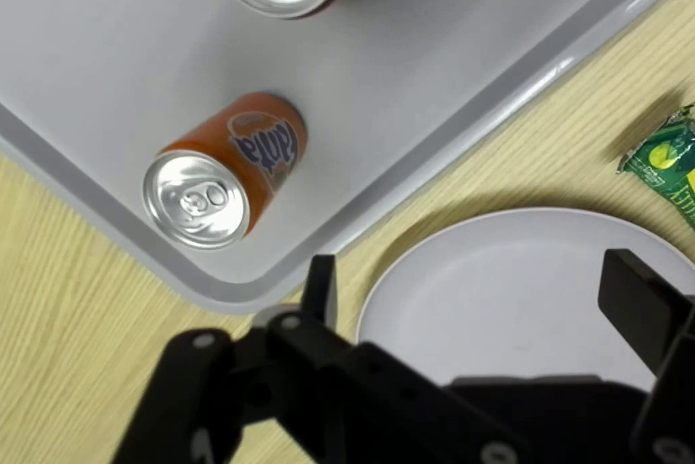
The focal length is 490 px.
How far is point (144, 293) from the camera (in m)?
0.412
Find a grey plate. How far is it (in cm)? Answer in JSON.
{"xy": [520, 302], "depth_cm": 36.2}
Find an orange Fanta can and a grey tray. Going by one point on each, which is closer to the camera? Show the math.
Orange Fanta can: pixel (237, 157), depth ≈ 23.5 cm
Grey tray: pixel (399, 74), depth ≈ 29.7 cm
Depths: 23.5 < 29.7
Closer: orange Fanta can
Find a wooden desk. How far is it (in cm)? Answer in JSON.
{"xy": [23, 302], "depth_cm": 43.5}
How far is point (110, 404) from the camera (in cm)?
48.7
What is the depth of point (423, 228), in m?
0.348
